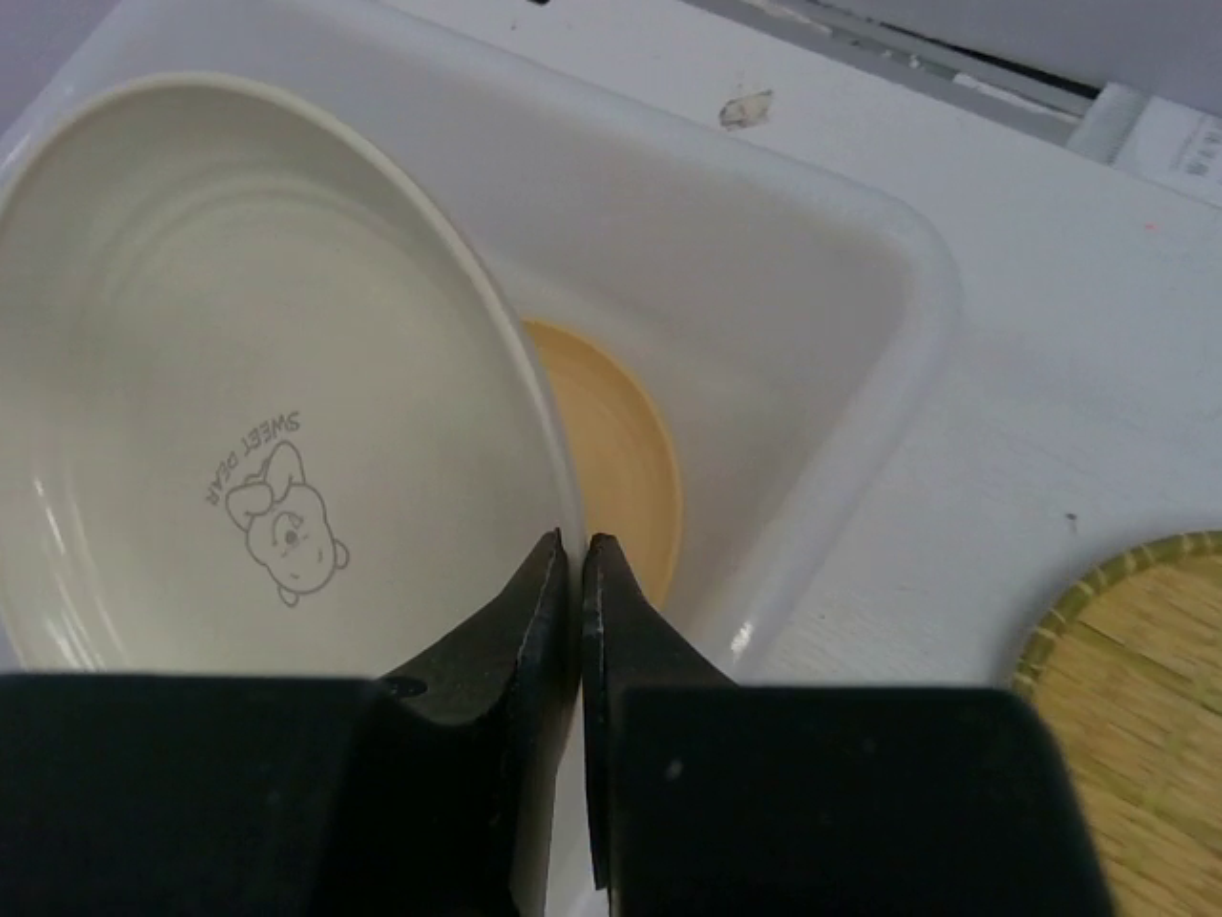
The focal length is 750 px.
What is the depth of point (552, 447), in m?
0.14
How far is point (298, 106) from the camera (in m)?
0.14
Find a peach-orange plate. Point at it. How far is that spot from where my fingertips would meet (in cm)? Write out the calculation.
Where the fingertips would meet: pixel (579, 553), depth ~ 14.9 cm
Peach-orange plate: pixel (621, 459), depth ~ 34.9 cm
Forward = object depth - fingertip depth = 34.9 - 14.9 = 20.0 cm
Right of the fingertips ~ 1.1 cm
Down from the fingertips ~ -2.1 cm
Straight-line distance = sqrt(forward**2 + right**2 + down**2) = sqrt(20.0**2 + 1.1**2 + (-2.1)**2) = 20.1 cm
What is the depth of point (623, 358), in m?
0.37
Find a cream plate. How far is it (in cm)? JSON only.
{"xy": [210, 383], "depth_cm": 18.8}
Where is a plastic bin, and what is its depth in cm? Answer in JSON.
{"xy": [869, 363], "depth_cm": 23.0}
